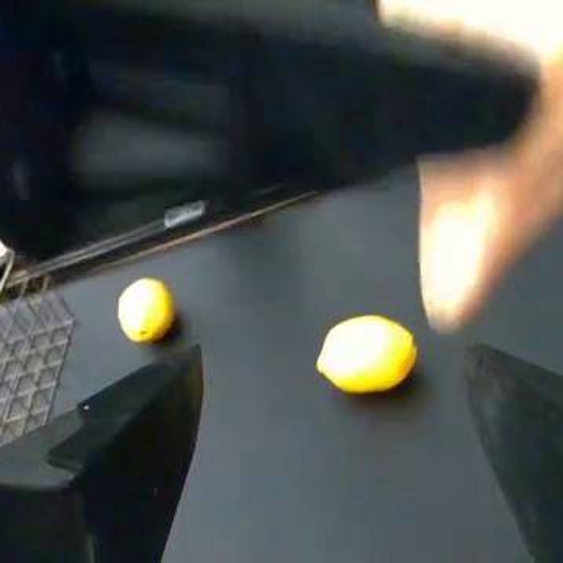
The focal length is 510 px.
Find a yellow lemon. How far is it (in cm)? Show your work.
Pixel: (368, 354)
Edges: (319, 354), (416, 354)
Size in pixels = 416 - 319 = 97 px
Real size: about 6.9 cm
Depth = focal length * real size / size in pixels = 510 * 6.9 / 97 = 36.3 cm
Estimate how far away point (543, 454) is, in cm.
8.0
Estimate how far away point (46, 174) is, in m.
0.080
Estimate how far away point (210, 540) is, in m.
0.344
